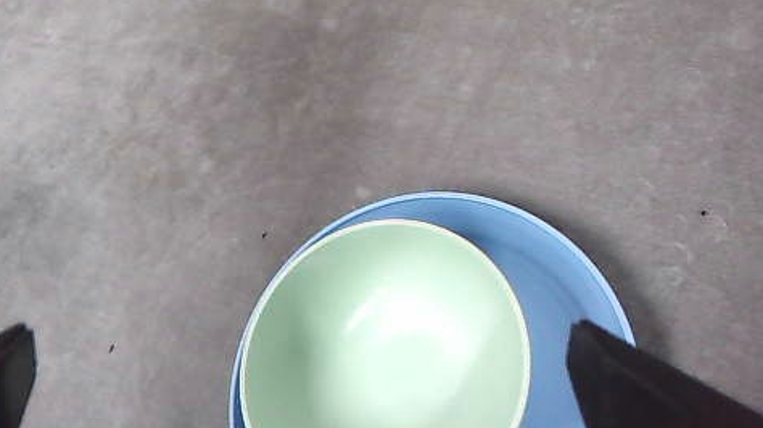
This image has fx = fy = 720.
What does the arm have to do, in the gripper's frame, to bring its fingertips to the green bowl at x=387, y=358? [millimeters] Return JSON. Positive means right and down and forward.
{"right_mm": 44, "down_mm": 156, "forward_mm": 214}

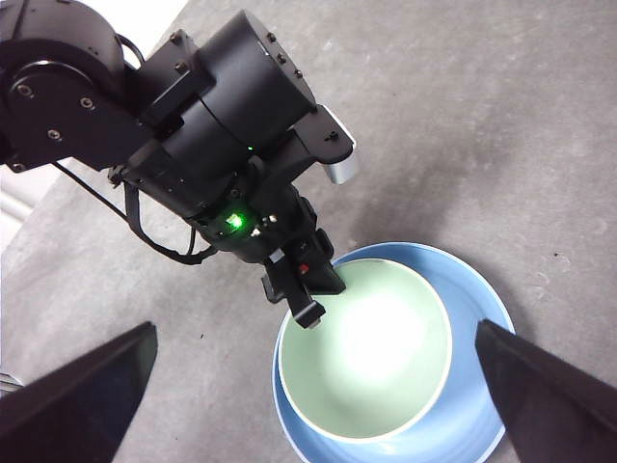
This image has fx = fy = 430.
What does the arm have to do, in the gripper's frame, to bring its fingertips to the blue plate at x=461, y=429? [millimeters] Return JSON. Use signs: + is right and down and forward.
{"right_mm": 104, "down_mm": 175, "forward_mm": 137}

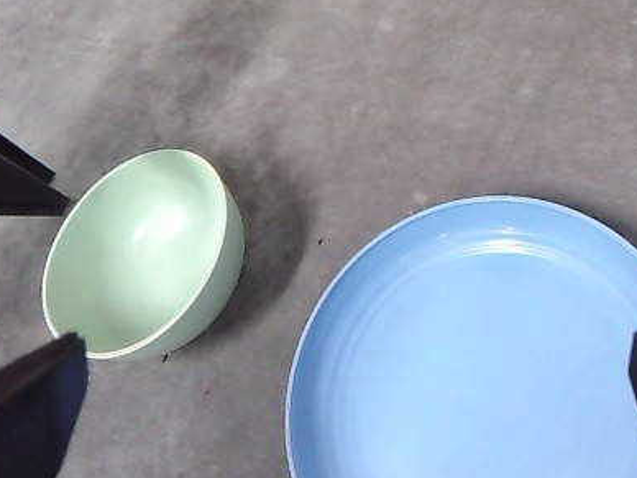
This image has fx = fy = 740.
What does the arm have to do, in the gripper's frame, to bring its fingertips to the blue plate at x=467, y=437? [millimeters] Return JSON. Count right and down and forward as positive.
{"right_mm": 51, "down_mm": 172, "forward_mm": 180}

